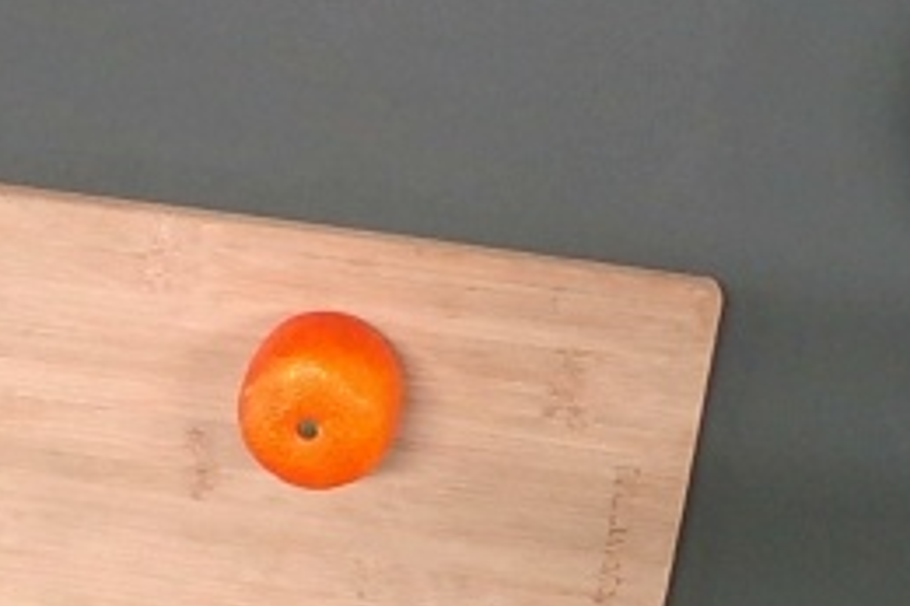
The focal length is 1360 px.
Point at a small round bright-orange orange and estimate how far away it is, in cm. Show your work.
Position in the image: (316, 397)
Endpoints: (323, 313), (323, 488)
Apparent size = 488 - 313 = 175 px
Real size ≈ 7.1 cm
Depth = focal length · real size / apparent size = 1360 · 7.1 / 175 = 55.2 cm
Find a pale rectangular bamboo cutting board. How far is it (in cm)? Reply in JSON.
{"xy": [138, 541], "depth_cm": 62.0}
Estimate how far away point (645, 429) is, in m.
0.585
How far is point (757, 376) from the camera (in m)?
0.590
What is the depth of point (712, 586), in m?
0.616
